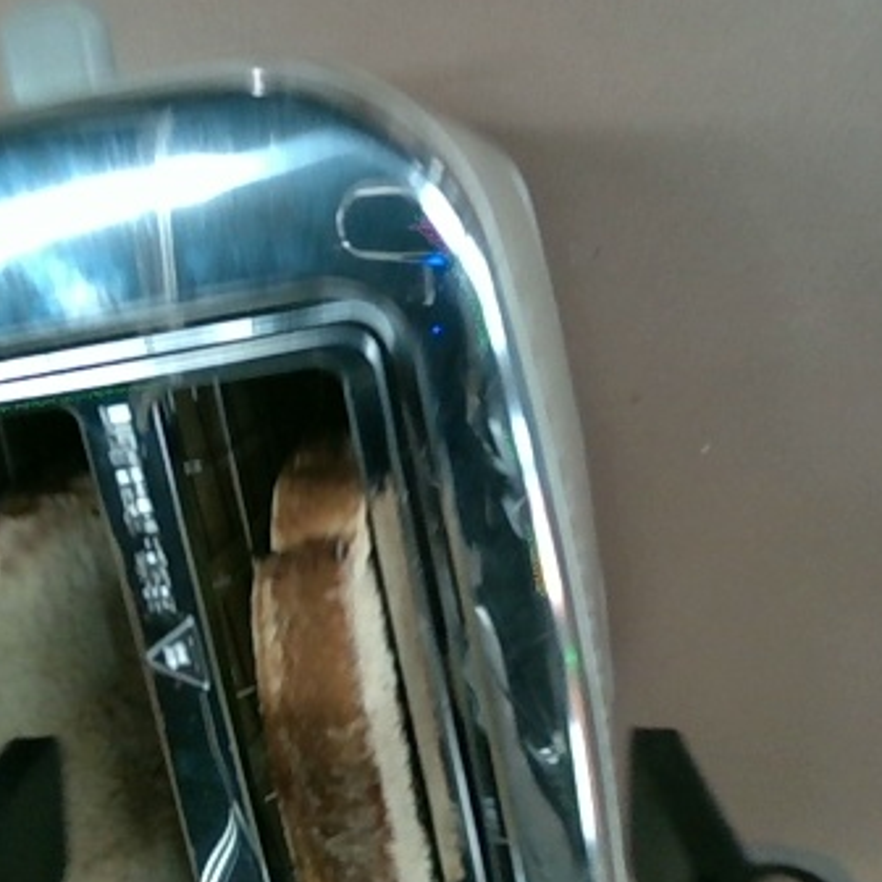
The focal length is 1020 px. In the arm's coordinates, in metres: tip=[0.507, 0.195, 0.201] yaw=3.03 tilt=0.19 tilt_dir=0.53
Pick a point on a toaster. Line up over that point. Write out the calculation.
Toaster: at (119, 292)
Where the gripper would land: (351, 760)
Gap right in the image ≈ -0.047 m
Gap up in the image ≈ 0.073 m
Image right, in the arm's axes = (cos(yaw), sin(yaw)) = (cos(3.03), sin(3.03)) = (-0.994, 0.111)
Image up, in the arm's axes = (-sin(yaw), cos(yaw)) = (-0.111, -0.994)
Move = gap right · image right + gap up · image up = -0.047 · (-0.994, 0.111) + 0.073 · (-0.111, -0.994) = (0.039, -0.078) m
Goal = tip + move = (0.507, 0.195) + (0.039, -0.078) = (0.546, 0.117) m
Distance to move = √(0.039² + (-0.078)²) = 0.087 m
Lined up to begin with (within 0.02 m)? 0.087 ≥ 0.02, so no
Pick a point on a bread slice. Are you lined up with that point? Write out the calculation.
Bread slice: at (339, 759)
Where the gripper would land: (351, 760)
Gap right in the image ≈ -0.002 m
Gap up in the image ≈ 0.001 m
Image right, in the arm's axes = (cos(yaw), sin(yaw)) = (cos(3.03), sin(3.03)) = (-0.994, 0.111)
Image up, in the arm's axes = (-sin(yaw), cos(yaw)) = (-0.111, -0.994)
Move = gap right · image right + gap up · image up = -0.002 · (-0.994, 0.111) + 0.001 · (-0.111, -0.994) = (0.002, -0.001) m
Goal = tip + move = (0.507, 0.195) + (0.002, -0.001) = (0.509, 0.194) m
Distance to move = √(0.002² + (-0.001)²) = 0.002 m
Lined up (within 0.02 m)? 0.002 < 0.02, so yes
